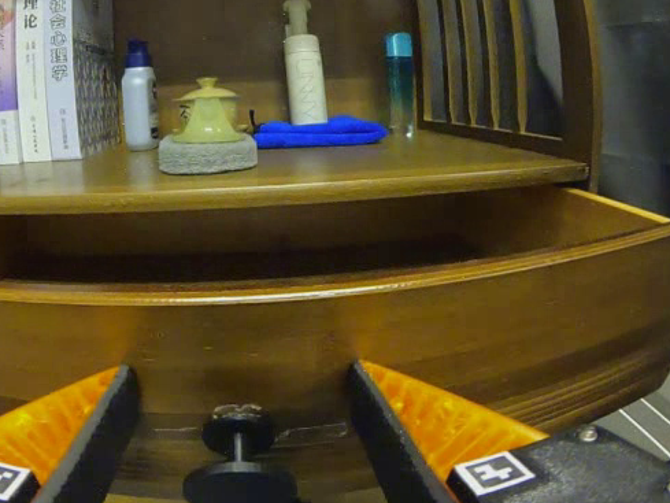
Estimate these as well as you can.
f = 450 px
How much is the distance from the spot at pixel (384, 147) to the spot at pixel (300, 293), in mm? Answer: Close to 302 millimetres.
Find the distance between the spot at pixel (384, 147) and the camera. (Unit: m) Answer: It's 0.411 metres away.
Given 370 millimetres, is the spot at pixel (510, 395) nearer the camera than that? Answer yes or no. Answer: Yes.
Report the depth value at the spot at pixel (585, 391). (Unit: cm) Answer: I'd say 19.7 centimetres.
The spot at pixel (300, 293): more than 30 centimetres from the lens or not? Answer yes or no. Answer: No.
